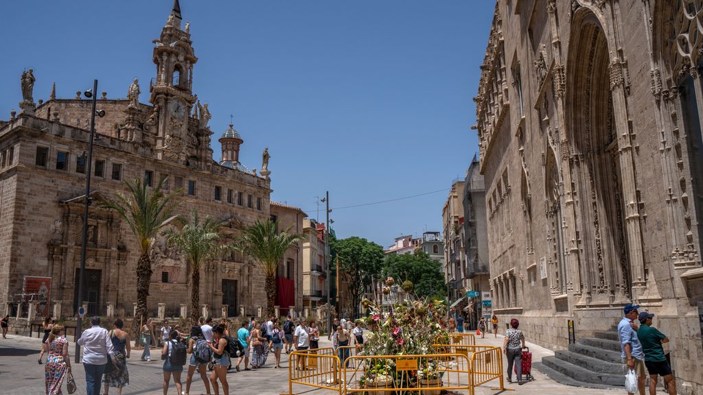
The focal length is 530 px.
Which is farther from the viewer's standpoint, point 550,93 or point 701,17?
point 550,93

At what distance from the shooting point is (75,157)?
34.6 meters

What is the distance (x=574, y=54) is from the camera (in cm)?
1480

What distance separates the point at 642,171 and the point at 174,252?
3533 centimetres

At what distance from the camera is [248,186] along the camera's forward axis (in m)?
48.4

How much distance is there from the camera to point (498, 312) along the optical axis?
32.4 m

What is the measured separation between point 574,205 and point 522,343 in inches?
202

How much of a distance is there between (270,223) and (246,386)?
23.7 metres

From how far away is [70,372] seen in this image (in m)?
9.09

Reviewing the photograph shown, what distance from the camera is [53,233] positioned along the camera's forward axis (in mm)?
32625

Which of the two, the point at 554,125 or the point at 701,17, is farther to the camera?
the point at 554,125

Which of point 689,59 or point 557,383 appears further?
point 557,383

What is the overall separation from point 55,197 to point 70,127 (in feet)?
15.5

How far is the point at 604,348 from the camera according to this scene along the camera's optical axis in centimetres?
1239

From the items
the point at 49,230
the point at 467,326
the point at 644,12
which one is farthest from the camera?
the point at 467,326

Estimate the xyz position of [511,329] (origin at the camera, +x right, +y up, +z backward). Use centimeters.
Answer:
(357, -296, -1196)

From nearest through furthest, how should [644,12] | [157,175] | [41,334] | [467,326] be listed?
[644,12]
[41,334]
[157,175]
[467,326]

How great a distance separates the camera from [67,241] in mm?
33312

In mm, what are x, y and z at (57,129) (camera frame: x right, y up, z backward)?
(-18629, 4326, -33844)

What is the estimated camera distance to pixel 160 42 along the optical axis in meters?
42.8

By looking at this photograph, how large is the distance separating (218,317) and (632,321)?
125ft

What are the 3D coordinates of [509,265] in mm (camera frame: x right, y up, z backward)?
(8328, -3559, -28125)

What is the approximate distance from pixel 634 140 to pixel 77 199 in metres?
32.4
